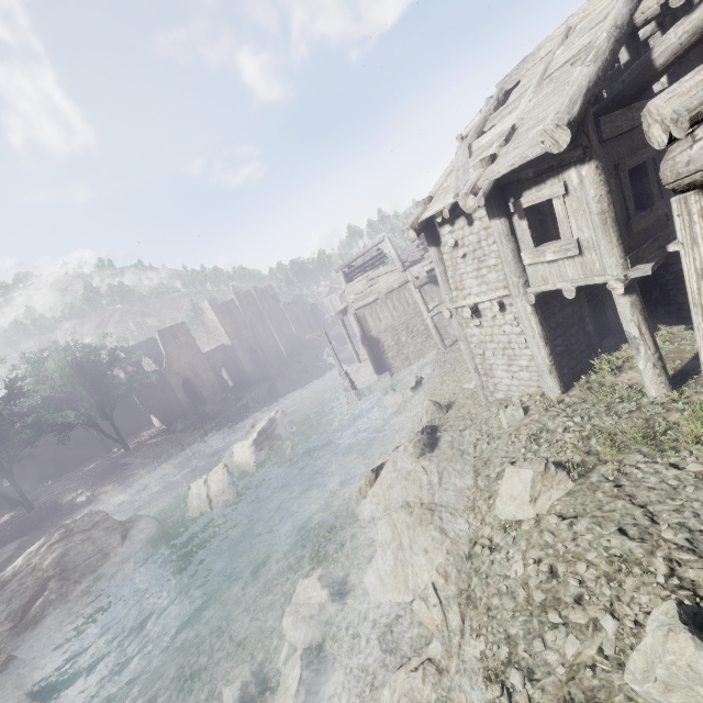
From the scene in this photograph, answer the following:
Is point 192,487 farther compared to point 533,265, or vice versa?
point 192,487

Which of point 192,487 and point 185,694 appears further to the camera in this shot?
point 192,487

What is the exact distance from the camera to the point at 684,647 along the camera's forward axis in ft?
9.70

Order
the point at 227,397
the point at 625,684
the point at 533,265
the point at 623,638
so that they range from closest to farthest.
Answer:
the point at 625,684 → the point at 623,638 → the point at 533,265 → the point at 227,397

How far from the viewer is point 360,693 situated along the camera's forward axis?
6.11m

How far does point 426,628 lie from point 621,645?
3.29m

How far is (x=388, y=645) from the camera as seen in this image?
657cm

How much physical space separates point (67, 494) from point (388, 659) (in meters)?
32.0

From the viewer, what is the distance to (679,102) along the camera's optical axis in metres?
3.16

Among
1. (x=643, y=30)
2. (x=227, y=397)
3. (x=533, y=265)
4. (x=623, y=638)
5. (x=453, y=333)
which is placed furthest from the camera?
(x=227, y=397)

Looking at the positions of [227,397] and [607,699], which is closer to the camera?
[607,699]

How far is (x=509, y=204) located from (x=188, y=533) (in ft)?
64.9

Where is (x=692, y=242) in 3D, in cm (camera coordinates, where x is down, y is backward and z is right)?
(-109, -349, 339)

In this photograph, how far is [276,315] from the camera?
57250mm

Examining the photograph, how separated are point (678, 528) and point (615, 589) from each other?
126cm

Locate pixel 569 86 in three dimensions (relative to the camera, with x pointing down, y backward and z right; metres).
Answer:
(-4.94, -6.54, 4.06)

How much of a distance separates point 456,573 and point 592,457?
3432 mm

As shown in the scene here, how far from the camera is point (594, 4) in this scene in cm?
892

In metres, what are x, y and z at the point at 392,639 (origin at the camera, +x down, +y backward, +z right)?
(5.42, -6.60, 0.77)

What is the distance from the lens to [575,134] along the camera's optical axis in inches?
262

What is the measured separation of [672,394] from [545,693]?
6.23 meters

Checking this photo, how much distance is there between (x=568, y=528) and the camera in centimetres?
567

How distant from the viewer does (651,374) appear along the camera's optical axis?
733cm
